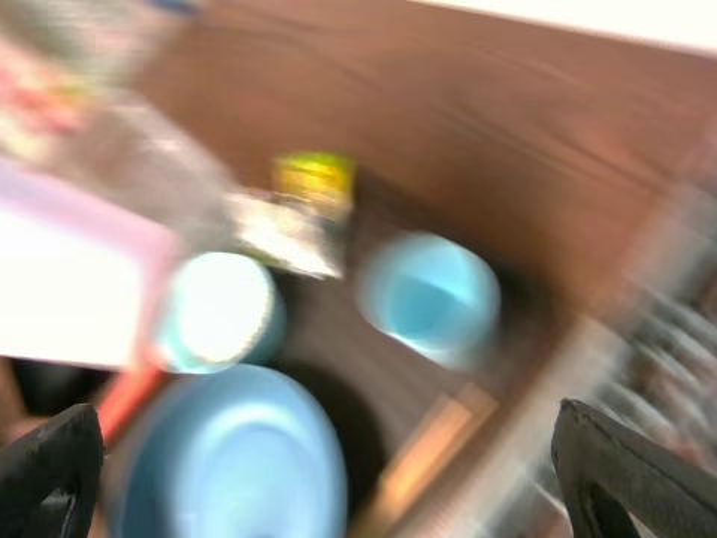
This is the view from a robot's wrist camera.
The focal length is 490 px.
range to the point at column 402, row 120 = 53.0 cm
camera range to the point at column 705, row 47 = 42.4 cm
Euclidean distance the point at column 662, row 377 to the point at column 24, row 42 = 94.0 cm
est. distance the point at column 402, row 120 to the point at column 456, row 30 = 13.2 cm
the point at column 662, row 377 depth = 32.0 cm
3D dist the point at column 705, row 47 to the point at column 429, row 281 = 32.1 cm
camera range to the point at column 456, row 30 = 56.0 cm
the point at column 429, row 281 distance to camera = 35.4 cm
